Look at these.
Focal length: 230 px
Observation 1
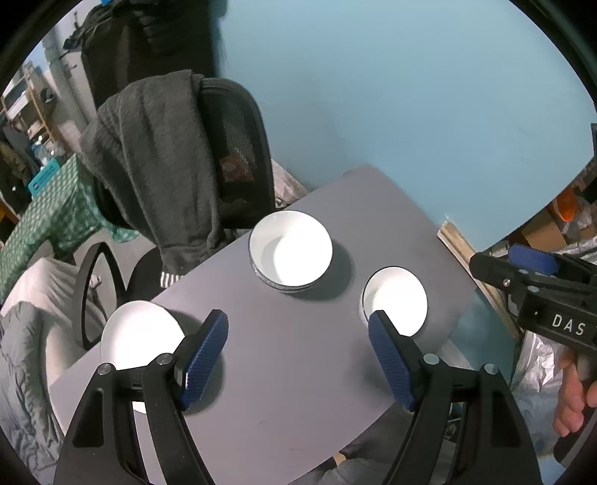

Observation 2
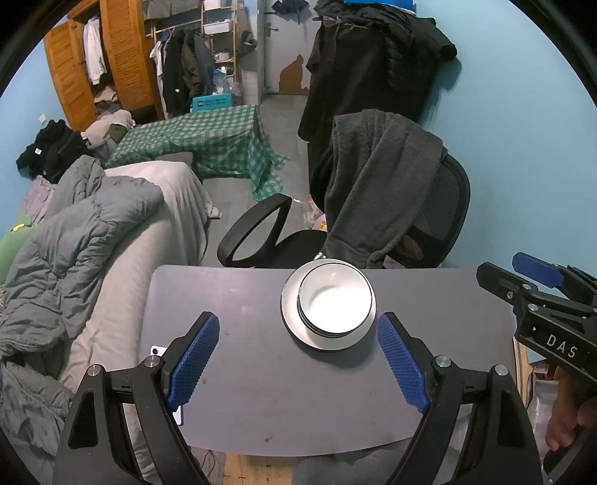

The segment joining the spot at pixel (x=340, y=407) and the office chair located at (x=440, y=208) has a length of 46.5 cm.
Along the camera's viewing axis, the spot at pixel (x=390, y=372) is 34.4 cm out.
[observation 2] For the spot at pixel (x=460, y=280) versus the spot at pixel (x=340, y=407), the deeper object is the spot at pixel (x=460, y=280).
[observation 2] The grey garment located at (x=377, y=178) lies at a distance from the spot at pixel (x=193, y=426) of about 62.6 cm.
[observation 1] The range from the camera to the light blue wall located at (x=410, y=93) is 27.7 cm.
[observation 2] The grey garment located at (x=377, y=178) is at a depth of 49.5 cm.
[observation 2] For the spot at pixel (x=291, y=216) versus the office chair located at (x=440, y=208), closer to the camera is the office chair located at (x=440, y=208).
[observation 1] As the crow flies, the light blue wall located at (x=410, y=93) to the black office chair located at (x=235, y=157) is 31.7 cm.
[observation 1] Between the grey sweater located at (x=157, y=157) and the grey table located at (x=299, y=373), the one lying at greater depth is the grey sweater.
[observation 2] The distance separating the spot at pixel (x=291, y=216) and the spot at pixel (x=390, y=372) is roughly 105.1 cm.
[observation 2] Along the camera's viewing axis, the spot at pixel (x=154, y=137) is 114.1 cm out.
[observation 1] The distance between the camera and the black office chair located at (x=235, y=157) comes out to 35.9 cm.
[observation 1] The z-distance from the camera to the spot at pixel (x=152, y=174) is 34.1 cm.
